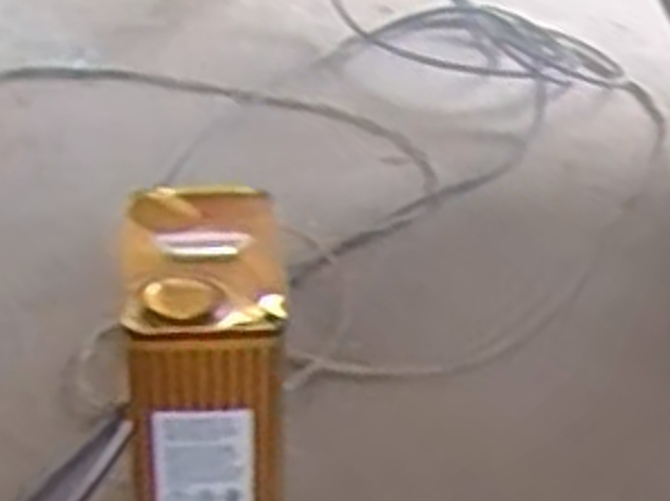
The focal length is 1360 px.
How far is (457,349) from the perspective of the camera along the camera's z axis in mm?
1265

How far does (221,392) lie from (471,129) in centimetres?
77.2

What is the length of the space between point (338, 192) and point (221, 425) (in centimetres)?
53.7

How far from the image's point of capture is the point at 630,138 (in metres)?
1.58

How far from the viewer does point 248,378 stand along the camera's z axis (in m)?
0.86

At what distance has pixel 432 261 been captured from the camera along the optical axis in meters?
1.35

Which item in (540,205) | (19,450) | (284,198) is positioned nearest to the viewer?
(19,450)

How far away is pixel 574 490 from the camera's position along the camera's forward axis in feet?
3.45

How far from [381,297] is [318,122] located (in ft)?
0.89

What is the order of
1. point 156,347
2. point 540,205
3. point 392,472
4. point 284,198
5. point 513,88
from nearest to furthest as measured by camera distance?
1. point 156,347
2. point 392,472
3. point 284,198
4. point 540,205
5. point 513,88

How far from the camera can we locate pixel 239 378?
33.90 inches

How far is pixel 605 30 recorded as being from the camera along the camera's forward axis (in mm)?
1796

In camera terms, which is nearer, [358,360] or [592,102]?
[358,360]

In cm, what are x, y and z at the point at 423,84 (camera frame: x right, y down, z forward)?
(10.5, -19.8, 160.9)

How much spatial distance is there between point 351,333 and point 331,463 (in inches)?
8.03

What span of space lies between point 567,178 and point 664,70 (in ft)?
0.95

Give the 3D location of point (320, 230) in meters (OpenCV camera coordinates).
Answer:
(-0.014, -0.019, 1.309)

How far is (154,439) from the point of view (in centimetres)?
86.8

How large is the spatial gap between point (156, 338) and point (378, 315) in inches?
17.65

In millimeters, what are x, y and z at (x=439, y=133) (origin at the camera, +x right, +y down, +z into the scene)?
(119, -133, 1541)

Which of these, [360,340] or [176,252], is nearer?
[176,252]

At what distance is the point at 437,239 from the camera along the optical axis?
4.529ft

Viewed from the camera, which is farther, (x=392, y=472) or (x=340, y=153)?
(x=340, y=153)
